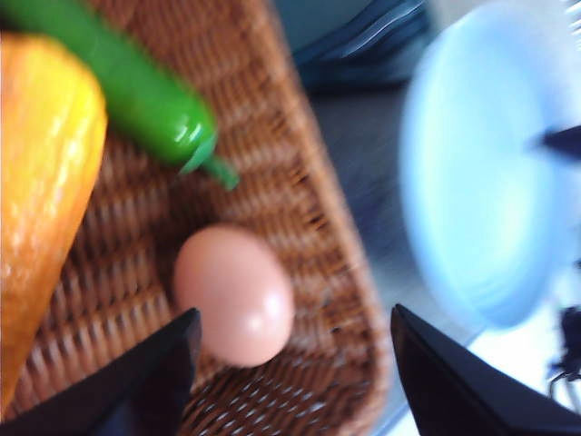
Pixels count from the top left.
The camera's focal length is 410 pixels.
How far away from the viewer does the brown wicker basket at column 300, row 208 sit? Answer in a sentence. Seen from the camera, the brown wicker basket at column 300, row 208 lies at a depth of 18.0 centimeters.
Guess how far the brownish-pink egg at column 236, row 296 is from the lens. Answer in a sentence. The distance between the lens and the brownish-pink egg at column 236, row 296 is 15.5 centimeters.
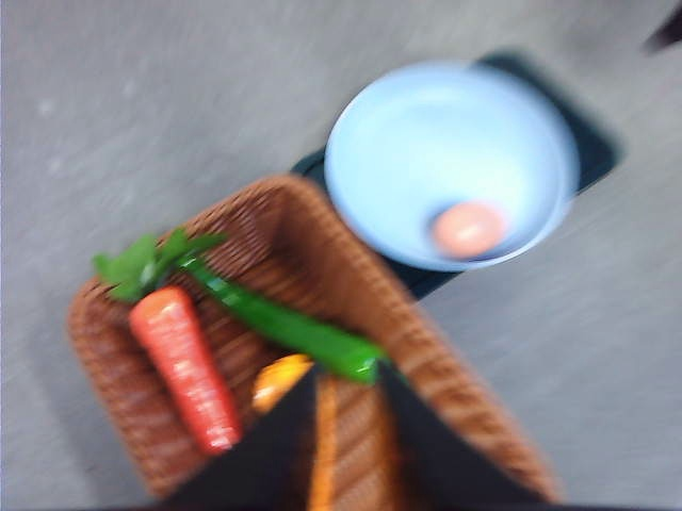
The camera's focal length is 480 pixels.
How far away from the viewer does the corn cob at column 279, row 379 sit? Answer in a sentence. Seen from the camera, the corn cob at column 279, row 379 lies at a depth of 31.4 centimeters.
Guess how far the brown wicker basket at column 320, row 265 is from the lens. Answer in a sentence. The distance between the lens and the brown wicker basket at column 320, row 265 is 37.9 centimeters.
